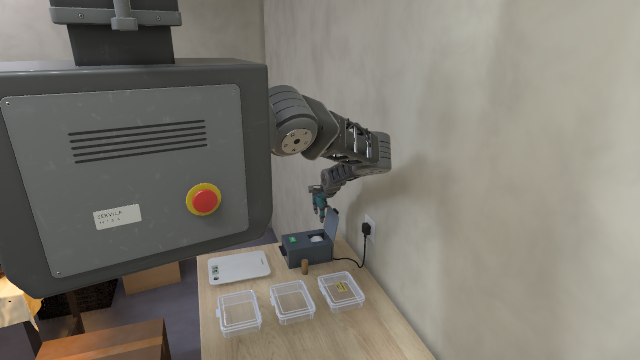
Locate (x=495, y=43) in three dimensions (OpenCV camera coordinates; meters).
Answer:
(0.340, -0.265, 0.716)

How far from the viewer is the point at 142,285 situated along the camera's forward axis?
255.8cm

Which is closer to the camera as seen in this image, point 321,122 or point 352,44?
point 321,122

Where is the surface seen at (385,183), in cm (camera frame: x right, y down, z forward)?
(21.5, 1.1, 121.0)

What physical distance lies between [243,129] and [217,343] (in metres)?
0.81

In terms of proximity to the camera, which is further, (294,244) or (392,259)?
(294,244)

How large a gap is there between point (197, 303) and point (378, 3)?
7.074 feet

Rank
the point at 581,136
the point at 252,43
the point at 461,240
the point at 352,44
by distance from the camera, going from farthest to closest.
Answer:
the point at 252,43, the point at 352,44, the point at 461,240, the point at 581,136

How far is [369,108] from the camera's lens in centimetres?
126.3

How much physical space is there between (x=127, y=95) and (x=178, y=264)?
8.020ft

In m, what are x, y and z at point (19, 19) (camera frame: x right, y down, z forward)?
(-1.895, -1.012, 2.329)

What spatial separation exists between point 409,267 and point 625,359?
0.60m

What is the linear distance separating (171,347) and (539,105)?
7.269 feet

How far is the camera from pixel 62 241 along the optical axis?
433mm

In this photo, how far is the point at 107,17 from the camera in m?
0.41

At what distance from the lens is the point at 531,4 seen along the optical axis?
633mm

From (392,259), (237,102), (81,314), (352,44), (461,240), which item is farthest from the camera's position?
(81,314)

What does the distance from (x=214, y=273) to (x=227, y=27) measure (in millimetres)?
2031

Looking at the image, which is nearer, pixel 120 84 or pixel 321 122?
pixel 120 84

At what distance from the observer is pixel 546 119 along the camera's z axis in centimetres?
62.9

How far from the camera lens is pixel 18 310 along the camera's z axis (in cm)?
144.5

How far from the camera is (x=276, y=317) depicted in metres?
1.17

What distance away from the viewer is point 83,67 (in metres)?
0.41
